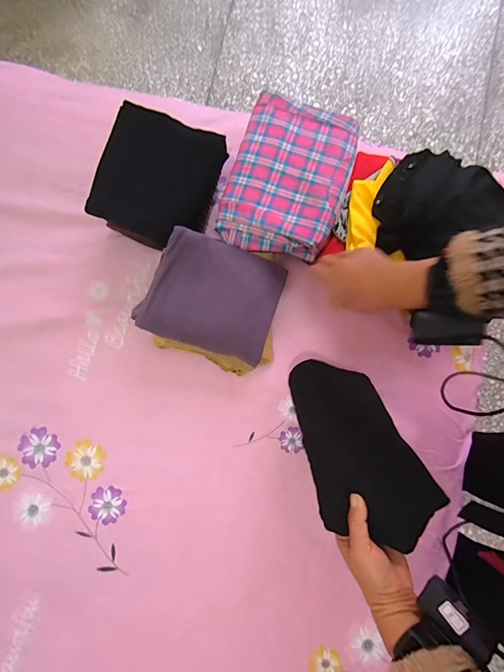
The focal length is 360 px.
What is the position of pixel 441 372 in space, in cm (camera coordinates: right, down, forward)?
(33.1, 6.4, 62.9)

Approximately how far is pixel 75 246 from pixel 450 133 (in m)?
1.279

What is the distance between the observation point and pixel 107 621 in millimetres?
625

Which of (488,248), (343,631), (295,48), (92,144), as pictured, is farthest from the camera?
(295,48)

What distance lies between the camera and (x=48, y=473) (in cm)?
62.8

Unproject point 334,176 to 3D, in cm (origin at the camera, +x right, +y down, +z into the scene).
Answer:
(13.5, -26.2, 59.2)

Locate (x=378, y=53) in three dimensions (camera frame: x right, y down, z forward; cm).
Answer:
(44.7, -99.7, 126.8)

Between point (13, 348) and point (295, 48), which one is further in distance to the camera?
point (295, 48)

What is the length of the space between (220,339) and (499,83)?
1417 mm

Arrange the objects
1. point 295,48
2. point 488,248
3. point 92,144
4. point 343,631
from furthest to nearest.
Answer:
point 295,48
point 92,144
point 343,631
point 488,248

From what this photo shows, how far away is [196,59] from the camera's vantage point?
4.146 feet

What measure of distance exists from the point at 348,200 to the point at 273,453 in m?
0.455

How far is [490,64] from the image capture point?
1242 mm

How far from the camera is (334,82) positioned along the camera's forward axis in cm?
126.4

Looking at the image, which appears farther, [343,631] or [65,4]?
[65,4]

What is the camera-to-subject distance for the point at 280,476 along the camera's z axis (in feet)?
2.043

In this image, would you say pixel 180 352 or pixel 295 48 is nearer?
pixel 180 352

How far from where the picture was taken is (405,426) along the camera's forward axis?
2.038 ft

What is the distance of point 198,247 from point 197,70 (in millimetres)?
1052

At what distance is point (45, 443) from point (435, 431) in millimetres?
684

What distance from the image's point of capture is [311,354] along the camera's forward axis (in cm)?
65.6

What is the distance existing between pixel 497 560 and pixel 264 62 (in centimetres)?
150.1

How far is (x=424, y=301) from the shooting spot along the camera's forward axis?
41.4 centimetres
